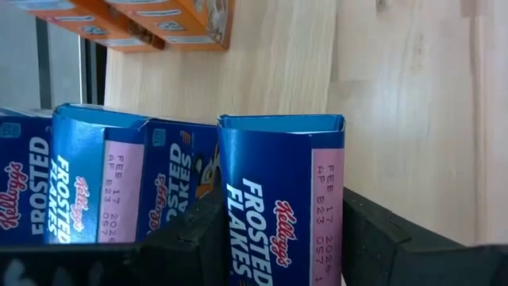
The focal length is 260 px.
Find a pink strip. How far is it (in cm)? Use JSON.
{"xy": [327, 157], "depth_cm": 7.1}
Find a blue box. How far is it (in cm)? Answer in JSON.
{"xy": [135, 162], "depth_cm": 8.8}
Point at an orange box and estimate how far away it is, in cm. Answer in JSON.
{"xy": [191, 22], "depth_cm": 15.6}
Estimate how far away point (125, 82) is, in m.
0.227
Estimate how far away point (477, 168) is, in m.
0.211
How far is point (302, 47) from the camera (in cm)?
19.5
